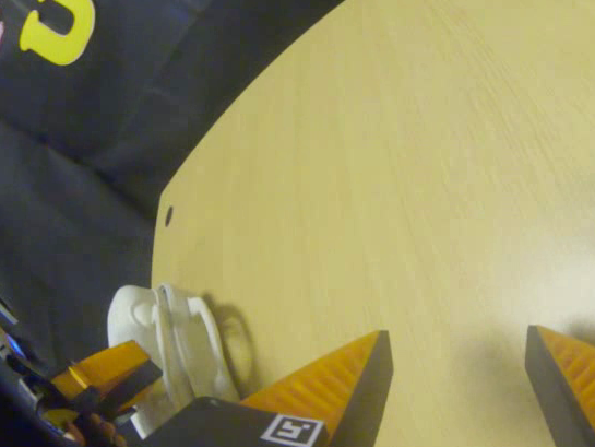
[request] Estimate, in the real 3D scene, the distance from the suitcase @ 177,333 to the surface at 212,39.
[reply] Roughly 68.6 centimetres.
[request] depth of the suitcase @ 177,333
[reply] Close to 37.7 centimetres.
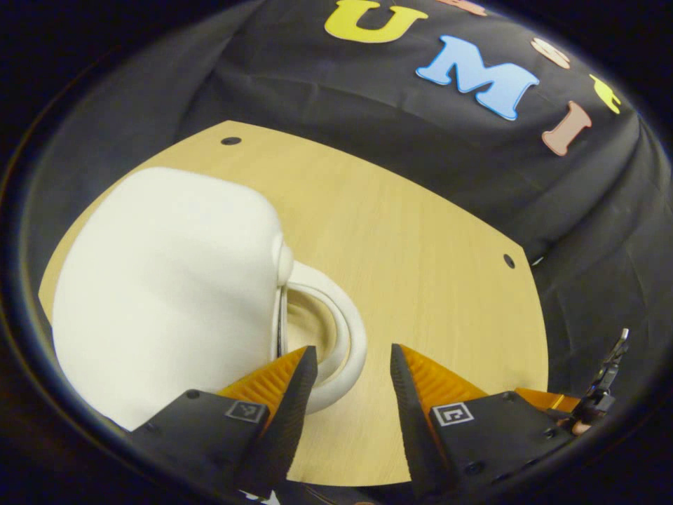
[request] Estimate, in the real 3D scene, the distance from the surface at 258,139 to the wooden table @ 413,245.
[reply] Roughly 62.0 centimetres.
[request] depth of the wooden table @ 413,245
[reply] Close to 48.6 centimetres.
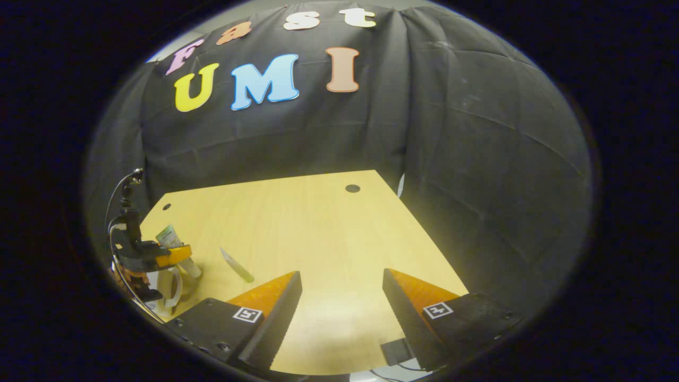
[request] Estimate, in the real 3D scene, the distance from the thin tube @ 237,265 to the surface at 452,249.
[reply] Roughly 84.9 centimetres.
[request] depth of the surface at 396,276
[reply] Close to 12.8 centimetres.
